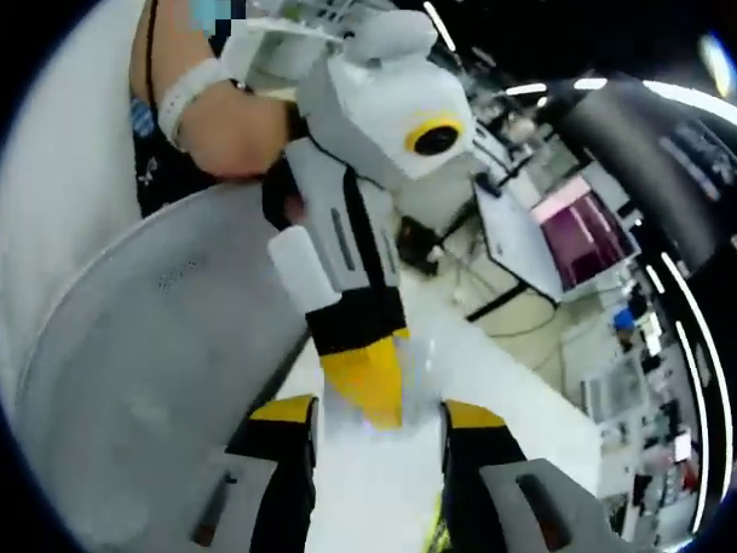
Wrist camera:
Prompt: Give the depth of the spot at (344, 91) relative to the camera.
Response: 3.0 inches

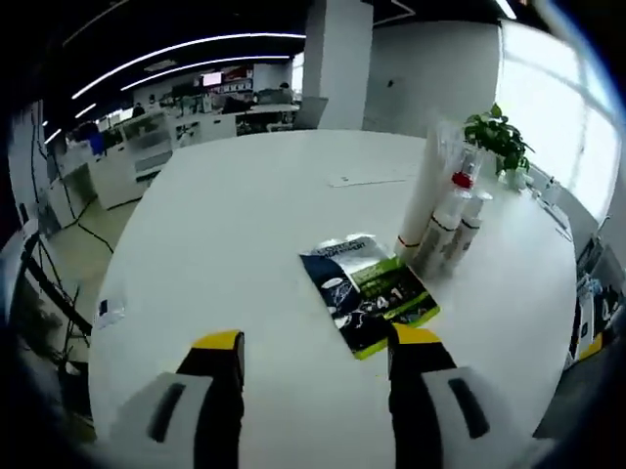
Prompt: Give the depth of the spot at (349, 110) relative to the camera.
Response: 94.1 inches

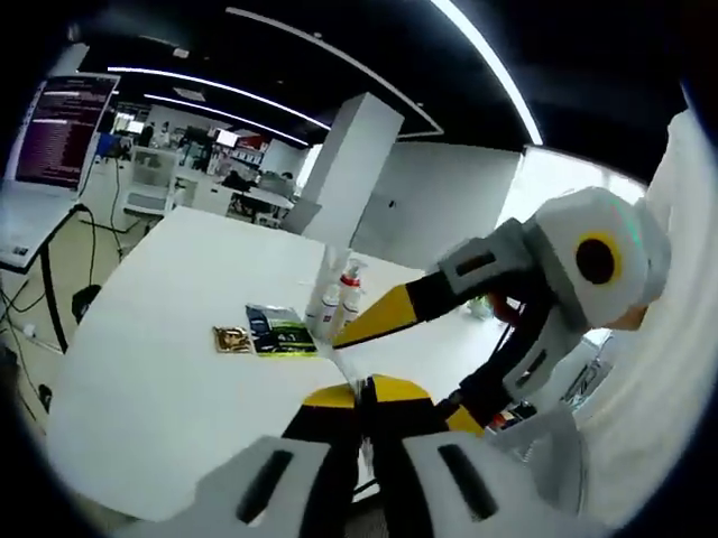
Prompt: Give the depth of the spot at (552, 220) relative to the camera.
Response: 3.5 inches

